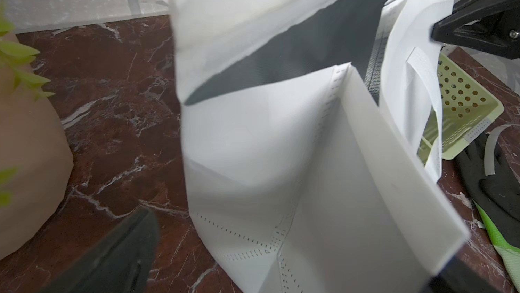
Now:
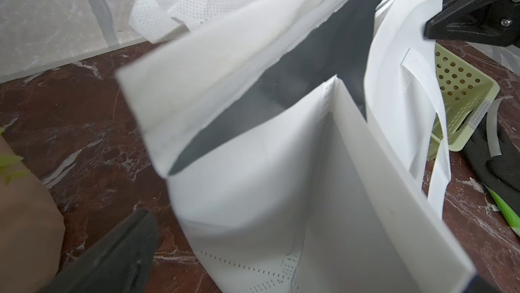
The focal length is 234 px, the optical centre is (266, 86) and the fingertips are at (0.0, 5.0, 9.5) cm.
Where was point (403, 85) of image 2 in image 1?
[405, 82]
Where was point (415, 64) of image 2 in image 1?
[419, 63]
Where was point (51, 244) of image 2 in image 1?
[60, 176]
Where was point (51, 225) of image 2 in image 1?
[62, 159]
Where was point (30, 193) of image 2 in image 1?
[50, 122]
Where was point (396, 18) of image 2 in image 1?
[408, 17]
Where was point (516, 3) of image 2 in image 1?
out of view
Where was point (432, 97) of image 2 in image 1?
[432, 95]
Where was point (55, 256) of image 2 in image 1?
[62, 187]
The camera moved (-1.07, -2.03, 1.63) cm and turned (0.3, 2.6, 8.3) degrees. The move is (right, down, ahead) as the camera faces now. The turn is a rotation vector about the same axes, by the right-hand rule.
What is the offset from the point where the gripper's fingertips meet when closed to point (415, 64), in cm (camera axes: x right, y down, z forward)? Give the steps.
Same point in image 1: (419, 63)
Lens distortion: small
With the camera's turn undone = (419, 63) rotated by (-0.3, -2.6, -8.3) degrees = (400, 44)
Parallax in y = 44 - 64 = -20 px
Pixels from centre = 44 - 86 = -42 px
Depth = (focal length × move down - pixels from centre × move ahead) / parallax = (234 × (-2.03) - (-42) × 1.63) / (-20) = (-475.02 - (-68.46)) / (-20) = -406.56 / (-20) = 20.3 cm
Right of the camera = (x - centre x) × depth / focal length = (415 - 266) × 20.3 / 234 = 12.9 cm
Down from the camera = (y - centre y) × depth / focal length = (64 - 86) × 20.3 / 234 = -1.9 cm
Offset = (right, down, depth) - fingertips = (12.9, -1.9, 20.3) - (0.0, 5.0, 9.5) = (12.9, -6.9, 10.8) cm
Would the fingertips close on that exact spot? no
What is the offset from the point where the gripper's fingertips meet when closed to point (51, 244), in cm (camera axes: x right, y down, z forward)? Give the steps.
Same point in image 1: (60, 176)
Lens distortion: small, but non-square pixels can throw off triangulation
Depth by eye ≈ 22.2 cm
Right of the camera ≈ -20.5 cm
Down from the camera ≈ 14.1 cm
Offset = (right, down, depth) - fingertips = (-20.5, 14.1, 22.2) - (0.0, 5.0, 9.5) = (-20.5, 9.1, 12.7) cm
Would the fingertips close on that exact spot? no
